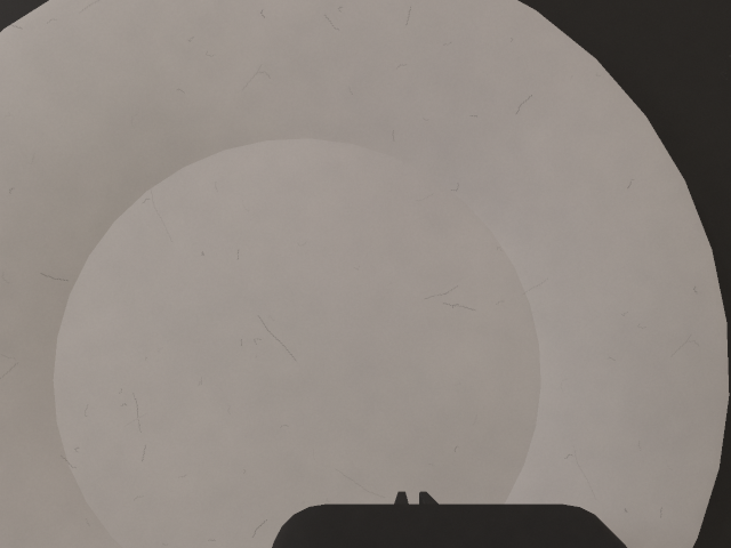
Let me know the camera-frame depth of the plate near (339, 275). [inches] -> 7.1 inches
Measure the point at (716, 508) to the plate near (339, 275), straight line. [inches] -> 6.0 inches
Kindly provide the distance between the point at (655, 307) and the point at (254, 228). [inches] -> 5.0 inches
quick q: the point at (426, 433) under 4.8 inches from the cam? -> No
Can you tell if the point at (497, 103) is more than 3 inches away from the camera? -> Yes
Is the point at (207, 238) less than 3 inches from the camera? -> No
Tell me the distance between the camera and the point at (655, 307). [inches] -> 7.0 inches
